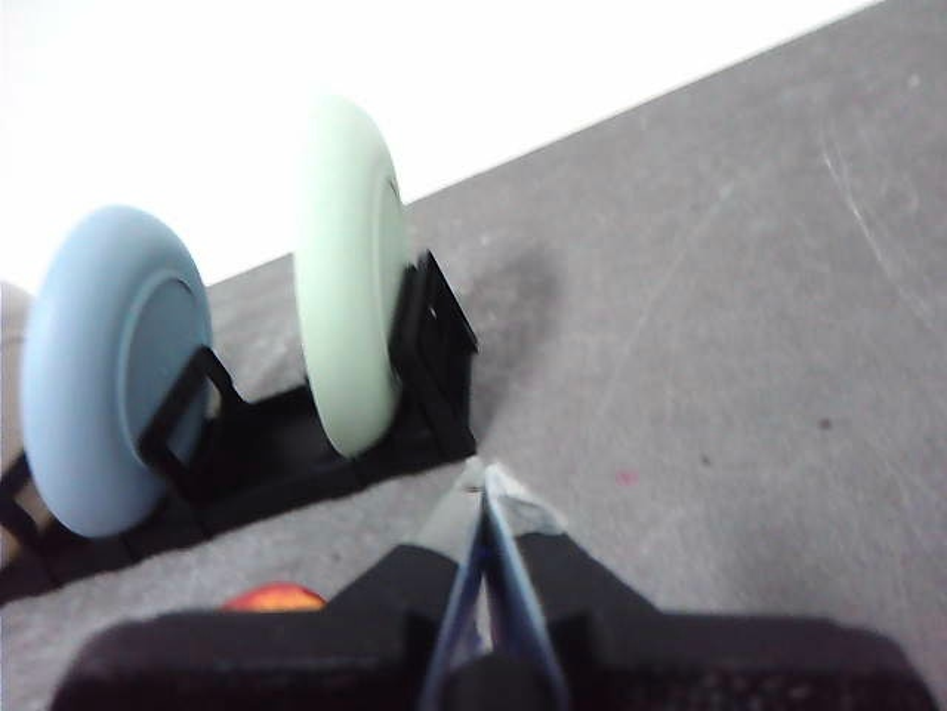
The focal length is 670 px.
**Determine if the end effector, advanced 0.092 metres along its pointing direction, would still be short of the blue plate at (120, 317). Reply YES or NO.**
YES.

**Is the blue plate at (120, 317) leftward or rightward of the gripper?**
Left.

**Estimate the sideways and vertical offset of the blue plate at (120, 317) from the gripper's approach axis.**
0.193 metres left, then 0.038 metres down.

